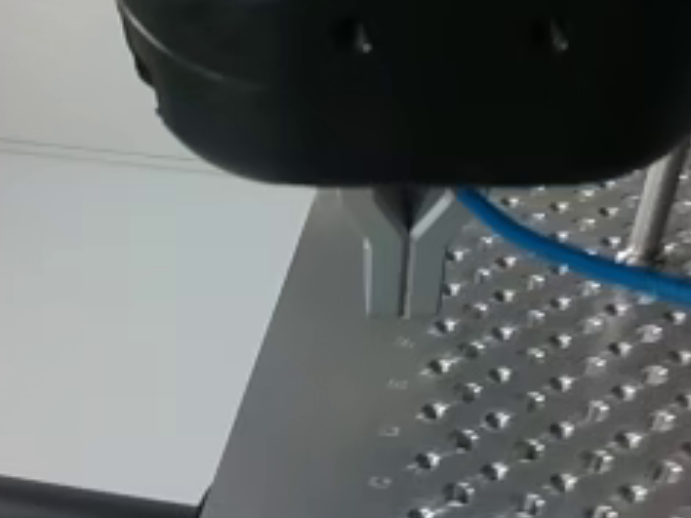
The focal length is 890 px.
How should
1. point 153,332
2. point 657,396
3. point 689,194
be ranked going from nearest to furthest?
1. point 657,396
2. point 689,194
3. point 153,332

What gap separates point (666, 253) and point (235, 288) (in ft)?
3.309

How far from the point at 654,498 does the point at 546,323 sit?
7.6 centimetres

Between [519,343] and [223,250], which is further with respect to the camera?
[223,250]

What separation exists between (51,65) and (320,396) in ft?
4.322

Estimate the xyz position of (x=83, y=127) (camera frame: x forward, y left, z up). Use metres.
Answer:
(1.537, 0.454, 0.228)

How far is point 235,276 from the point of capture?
1336mm

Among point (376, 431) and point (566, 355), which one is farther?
point (566, 355)

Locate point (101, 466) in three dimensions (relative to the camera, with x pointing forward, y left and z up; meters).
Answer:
(1.070, 0.294, -0.250)

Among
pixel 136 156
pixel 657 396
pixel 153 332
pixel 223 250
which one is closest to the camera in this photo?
pixel 657 396

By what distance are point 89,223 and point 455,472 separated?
1.259 m

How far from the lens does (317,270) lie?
1.123ft

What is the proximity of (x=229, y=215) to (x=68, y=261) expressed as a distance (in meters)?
0.264

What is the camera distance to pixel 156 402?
114.7 cm

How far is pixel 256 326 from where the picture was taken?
4.114ft

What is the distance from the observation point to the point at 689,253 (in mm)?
351

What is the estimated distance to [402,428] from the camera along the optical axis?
282mm

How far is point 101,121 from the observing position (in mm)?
1524

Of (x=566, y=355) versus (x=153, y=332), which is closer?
(x=566, y=355)

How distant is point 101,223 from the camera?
1440 millimetres

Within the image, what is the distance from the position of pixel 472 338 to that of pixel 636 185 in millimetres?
122

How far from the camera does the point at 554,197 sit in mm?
378

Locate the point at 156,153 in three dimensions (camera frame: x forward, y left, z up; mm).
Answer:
(1545, 329, 184)
